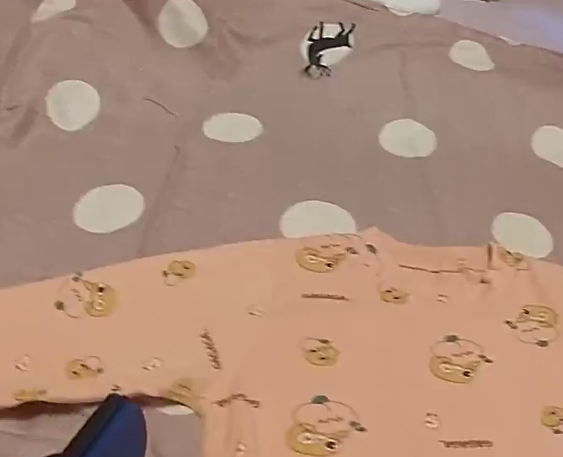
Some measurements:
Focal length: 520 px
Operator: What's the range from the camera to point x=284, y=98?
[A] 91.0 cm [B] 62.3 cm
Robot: [B]
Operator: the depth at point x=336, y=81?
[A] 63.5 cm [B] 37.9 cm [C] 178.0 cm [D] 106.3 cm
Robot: [A]
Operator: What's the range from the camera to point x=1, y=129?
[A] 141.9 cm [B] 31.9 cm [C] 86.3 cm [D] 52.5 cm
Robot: [D]
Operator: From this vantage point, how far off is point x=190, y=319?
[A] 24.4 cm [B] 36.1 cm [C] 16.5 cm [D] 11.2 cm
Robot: [B]
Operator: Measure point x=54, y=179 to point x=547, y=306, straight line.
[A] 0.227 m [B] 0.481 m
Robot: [B]
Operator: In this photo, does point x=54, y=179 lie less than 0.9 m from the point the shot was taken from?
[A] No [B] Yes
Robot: [B]
